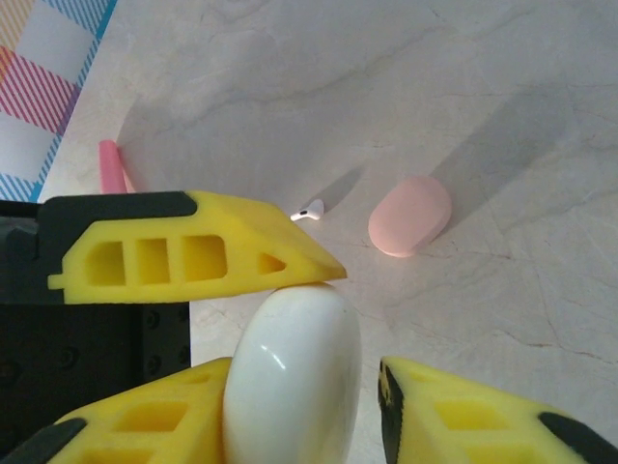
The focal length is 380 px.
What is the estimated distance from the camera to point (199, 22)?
18.05 inches

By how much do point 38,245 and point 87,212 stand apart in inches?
0.68

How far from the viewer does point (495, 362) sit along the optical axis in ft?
0.756

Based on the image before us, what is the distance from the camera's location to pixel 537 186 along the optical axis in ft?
0.784

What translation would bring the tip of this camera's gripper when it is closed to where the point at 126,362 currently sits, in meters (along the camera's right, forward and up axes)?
(-0.060, 0.031, -0.007)

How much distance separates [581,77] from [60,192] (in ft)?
2.014

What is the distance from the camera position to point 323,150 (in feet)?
1.075

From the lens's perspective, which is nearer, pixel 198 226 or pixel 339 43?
pixel 198 226

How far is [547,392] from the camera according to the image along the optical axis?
215 mm

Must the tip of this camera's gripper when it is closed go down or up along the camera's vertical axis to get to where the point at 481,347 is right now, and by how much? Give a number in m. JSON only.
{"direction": "down", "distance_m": 0.036}

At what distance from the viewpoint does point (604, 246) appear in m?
0.215

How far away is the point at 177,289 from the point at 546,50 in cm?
28.8

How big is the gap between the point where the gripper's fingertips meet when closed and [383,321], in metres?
0.188

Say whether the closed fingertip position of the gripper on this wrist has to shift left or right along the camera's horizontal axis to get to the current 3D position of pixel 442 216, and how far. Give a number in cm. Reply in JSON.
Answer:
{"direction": "right", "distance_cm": 8.7}

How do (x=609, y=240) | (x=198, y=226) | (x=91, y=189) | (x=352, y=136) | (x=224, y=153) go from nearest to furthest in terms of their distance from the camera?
(x=198, y=226) < (x=609, y=240) < (x=352, y=136) < (x=224, y=153) < (x=91, y=189)

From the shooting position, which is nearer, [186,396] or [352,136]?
[186,396]

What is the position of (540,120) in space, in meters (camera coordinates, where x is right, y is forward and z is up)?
(0.154, 0.246, 0.074)

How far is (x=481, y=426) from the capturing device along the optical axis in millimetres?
70

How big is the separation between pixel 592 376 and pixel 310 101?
11.30 inches

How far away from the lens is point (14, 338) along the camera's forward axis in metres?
0.096

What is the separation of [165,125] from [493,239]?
378mm

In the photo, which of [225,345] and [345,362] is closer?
[345,362]

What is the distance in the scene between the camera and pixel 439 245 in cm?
26.2

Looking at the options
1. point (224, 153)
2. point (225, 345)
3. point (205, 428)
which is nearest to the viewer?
point (205, 428)

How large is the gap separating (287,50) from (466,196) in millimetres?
232

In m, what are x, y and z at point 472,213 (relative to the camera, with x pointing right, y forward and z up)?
(0.113, 0.255, 0.014)

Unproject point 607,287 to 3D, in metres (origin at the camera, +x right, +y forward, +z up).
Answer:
(0.170, 0.211, -0.030)
